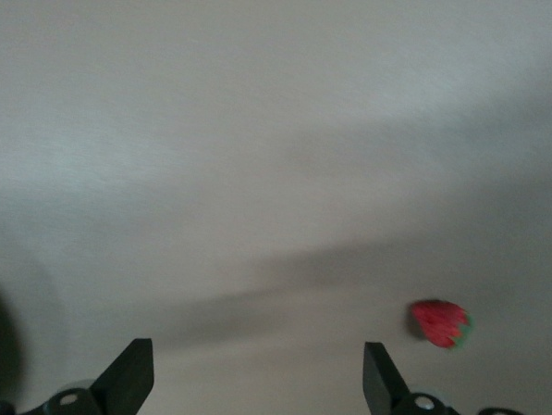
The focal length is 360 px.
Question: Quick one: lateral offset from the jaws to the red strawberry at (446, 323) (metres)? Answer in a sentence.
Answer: The lateral shift required before the jaws line up with the red strawberry at (446, 323) is 0.118 m right.

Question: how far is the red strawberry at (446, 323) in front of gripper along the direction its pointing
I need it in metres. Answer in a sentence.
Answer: The along-axis distance from the fingertips to the red strawberry at (446, 323) works out to 0.069 m.

